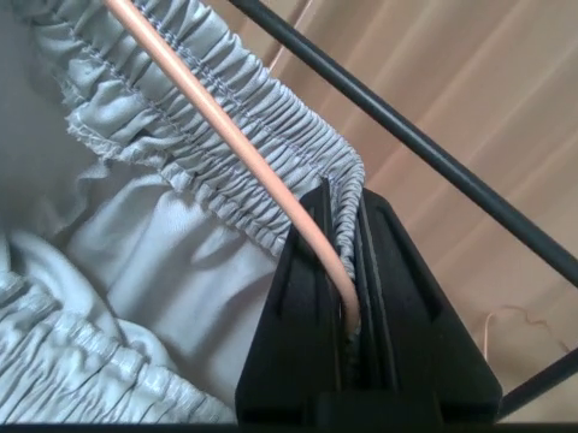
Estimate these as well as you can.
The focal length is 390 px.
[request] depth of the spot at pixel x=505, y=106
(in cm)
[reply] Approximately 57.8 cm
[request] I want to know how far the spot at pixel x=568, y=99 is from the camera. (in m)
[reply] Approximately 0.538 m
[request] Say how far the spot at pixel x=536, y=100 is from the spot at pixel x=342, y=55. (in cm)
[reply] Approximately 31.5 cm
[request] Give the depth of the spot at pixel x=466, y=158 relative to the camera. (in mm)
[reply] Approximately 634 mm
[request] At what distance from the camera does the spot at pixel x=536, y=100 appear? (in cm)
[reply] Approximately 55.7 cm
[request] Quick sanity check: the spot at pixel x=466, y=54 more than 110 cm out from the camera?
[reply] No
